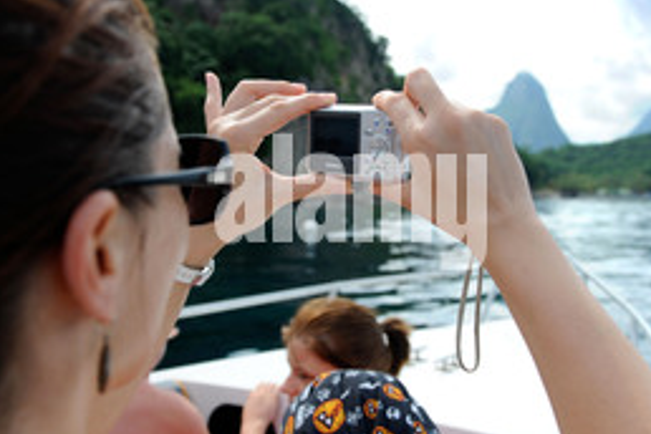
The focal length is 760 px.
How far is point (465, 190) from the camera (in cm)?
47.6
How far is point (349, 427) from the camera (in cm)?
67.4
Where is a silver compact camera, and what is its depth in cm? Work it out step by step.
Pixel: (346, 145)
Endpoints: (281, 132), (404, 155)
Apparent size = sqrt((404 - 281)^2 + (155 - 132)^2) = 125 px
Actual size ≈ 10.5 cm
Distance = focal length * actual size / apparent size = 760 * 10.5 / 125 = 63.8 cm
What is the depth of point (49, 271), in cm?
39.0
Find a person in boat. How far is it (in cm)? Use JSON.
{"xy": [384, 354], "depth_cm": 109.6}
